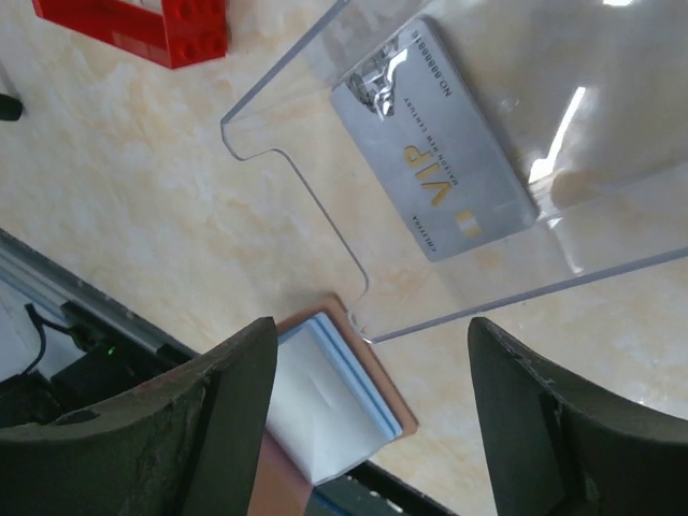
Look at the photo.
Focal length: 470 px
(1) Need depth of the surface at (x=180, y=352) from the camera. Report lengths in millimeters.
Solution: The surface at (x=180, y=352) sits about 449 mm away.
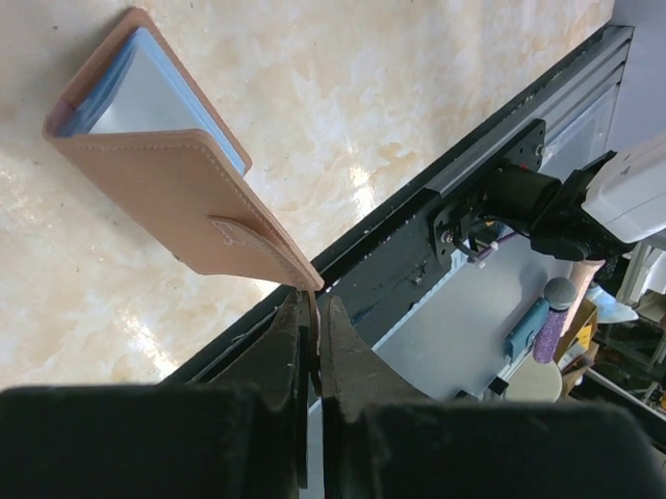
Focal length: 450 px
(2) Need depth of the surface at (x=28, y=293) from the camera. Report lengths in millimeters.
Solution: The surface at (x=28, y=293) sits about 217 mm away.
